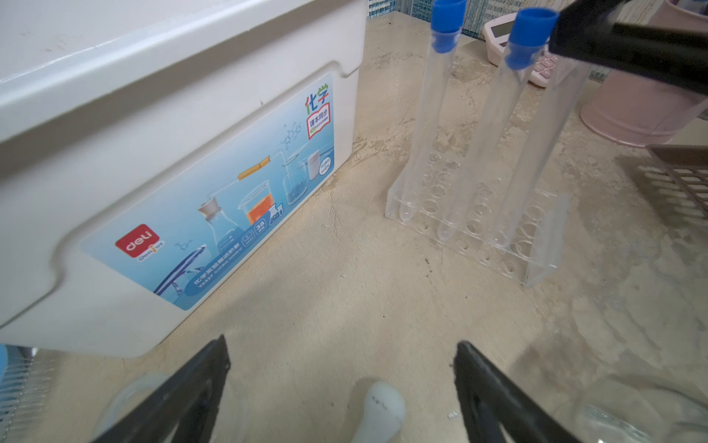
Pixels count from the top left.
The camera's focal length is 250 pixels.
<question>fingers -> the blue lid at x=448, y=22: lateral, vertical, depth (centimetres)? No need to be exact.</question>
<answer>right: 5, then up: 11, then forward: 7</answer>
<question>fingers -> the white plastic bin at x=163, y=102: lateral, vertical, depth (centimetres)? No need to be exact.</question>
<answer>left: 7, then up: 8, then forward: 6</answer>
